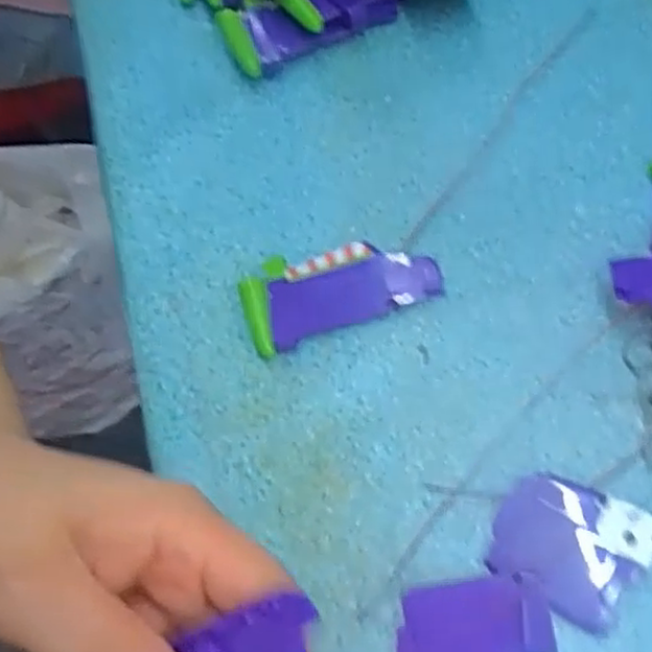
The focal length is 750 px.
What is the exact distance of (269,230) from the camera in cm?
38.1

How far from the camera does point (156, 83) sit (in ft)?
1.418

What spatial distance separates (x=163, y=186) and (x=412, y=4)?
164 millimetres

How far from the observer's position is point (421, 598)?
0.952 ft

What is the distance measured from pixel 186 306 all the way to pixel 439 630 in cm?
19.0

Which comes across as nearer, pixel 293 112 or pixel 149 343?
pixel 149 343

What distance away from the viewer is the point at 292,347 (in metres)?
0.348

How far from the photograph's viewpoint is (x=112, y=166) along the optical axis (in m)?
0.408

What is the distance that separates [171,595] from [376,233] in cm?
20.2

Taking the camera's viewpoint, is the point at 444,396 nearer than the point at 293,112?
Yes

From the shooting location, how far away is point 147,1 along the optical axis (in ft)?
1.503

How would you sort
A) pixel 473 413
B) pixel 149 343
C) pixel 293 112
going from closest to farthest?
pixel 473 413 → pixel 149 343 → pixel 293 112

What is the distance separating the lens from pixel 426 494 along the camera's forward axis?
0.307 meters

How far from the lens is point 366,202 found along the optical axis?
0.375m

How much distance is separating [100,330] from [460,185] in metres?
0.545

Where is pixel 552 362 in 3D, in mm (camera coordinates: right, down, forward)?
(101, 16, 320)

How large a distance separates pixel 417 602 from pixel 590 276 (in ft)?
0.544

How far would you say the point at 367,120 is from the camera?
0.396 meters

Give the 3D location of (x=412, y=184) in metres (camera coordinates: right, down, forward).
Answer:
(0.045, -0.070, 0.374)

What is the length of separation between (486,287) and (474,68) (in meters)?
0.132

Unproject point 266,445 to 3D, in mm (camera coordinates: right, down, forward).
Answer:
(-24, 53, 332)

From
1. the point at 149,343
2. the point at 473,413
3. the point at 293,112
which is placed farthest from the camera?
the point at 293,112
